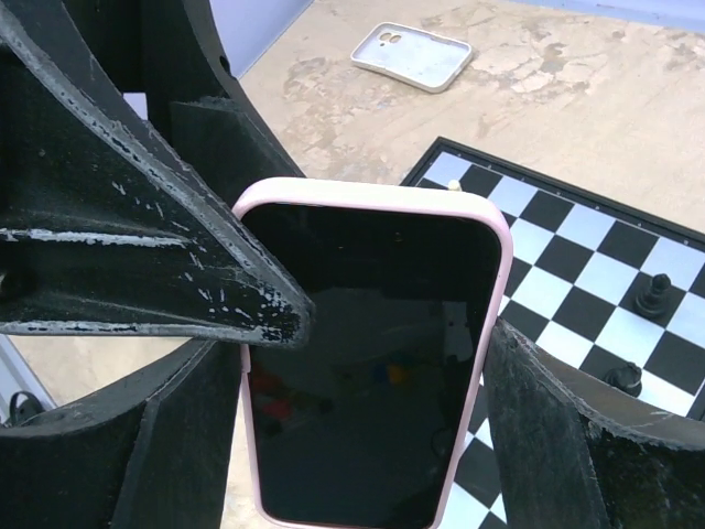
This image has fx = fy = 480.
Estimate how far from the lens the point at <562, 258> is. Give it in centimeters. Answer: 39 cm
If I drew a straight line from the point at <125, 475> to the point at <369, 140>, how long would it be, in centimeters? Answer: 52 cm
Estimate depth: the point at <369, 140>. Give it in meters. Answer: 0.56 m
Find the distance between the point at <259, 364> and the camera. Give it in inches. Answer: 6 in
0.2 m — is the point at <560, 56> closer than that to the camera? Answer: no
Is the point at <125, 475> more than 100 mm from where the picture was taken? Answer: no
